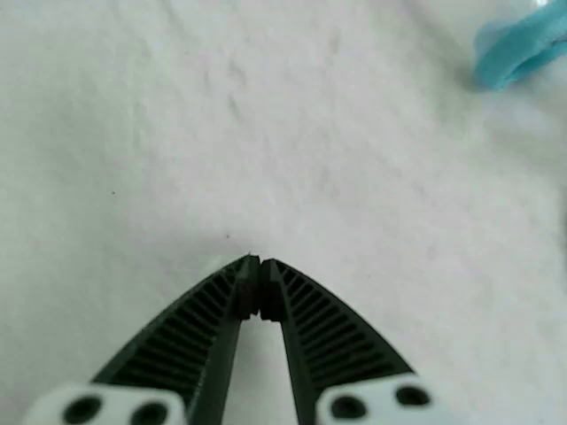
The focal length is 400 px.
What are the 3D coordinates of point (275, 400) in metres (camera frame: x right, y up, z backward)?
(-0.003, -0.070, -0.148)

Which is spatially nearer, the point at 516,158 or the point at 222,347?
the point at 222,347

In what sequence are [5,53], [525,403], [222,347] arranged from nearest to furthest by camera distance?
[222,347] → [525,403] → [5,53]

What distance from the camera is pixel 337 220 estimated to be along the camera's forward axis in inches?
6.47

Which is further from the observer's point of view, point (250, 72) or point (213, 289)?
point (250, 72)

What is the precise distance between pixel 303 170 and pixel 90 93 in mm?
101

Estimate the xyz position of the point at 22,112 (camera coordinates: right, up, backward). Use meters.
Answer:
(-0.119, 0.045, -0.182)

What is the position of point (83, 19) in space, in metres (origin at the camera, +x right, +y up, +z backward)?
(-0.094, 0.090, -0.188)

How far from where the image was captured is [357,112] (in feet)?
0.549

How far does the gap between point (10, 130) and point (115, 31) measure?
66 mm

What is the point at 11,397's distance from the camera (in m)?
0.162

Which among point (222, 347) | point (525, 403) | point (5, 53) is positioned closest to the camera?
point (222, 347)

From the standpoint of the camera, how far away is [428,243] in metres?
0.160

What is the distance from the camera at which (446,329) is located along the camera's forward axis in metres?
0.154

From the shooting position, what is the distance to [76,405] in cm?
7.2

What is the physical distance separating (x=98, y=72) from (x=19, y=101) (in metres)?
0.040

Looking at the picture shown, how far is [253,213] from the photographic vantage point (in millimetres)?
164

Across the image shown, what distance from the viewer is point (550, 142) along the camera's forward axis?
0.158m

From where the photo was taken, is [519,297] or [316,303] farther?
[519,297]

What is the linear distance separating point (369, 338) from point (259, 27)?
5.61 inches

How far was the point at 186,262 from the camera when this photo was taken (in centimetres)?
16.4

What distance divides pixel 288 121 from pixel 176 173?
2.04 inches

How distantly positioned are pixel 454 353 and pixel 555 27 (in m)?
0.126
